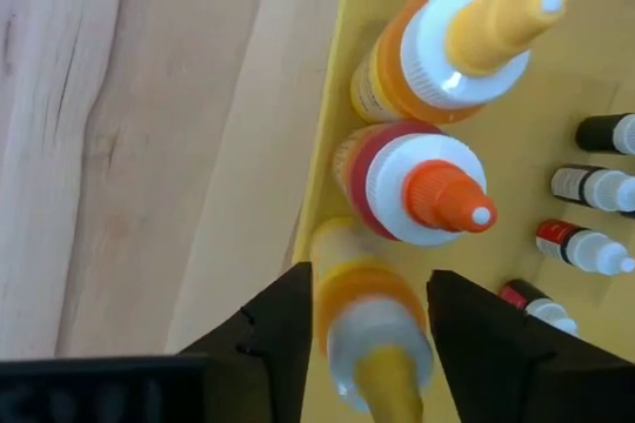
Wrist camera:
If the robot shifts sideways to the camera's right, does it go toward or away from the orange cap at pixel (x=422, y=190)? toward
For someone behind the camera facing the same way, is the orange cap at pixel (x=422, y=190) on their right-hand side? yes
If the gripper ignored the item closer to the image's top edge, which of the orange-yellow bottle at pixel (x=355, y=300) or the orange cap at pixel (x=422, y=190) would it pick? the orange-yellow bottle
